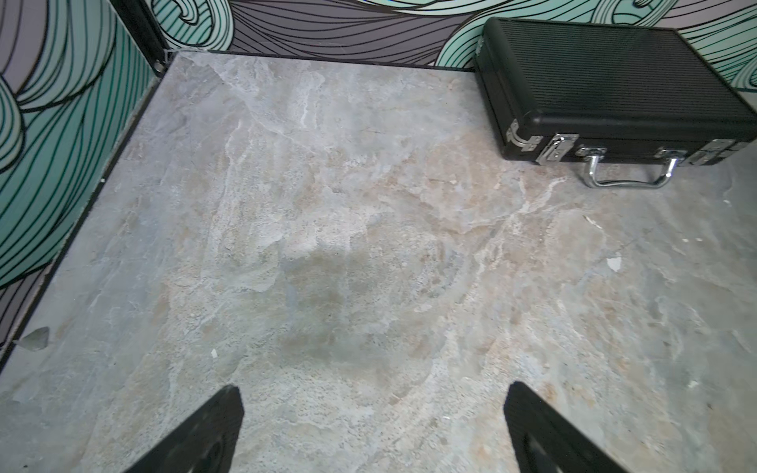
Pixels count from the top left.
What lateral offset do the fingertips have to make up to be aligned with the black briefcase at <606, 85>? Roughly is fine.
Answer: 28 centimetres to the right
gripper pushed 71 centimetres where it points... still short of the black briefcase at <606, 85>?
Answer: No
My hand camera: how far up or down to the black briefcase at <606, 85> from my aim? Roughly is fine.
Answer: 10 centimetres up
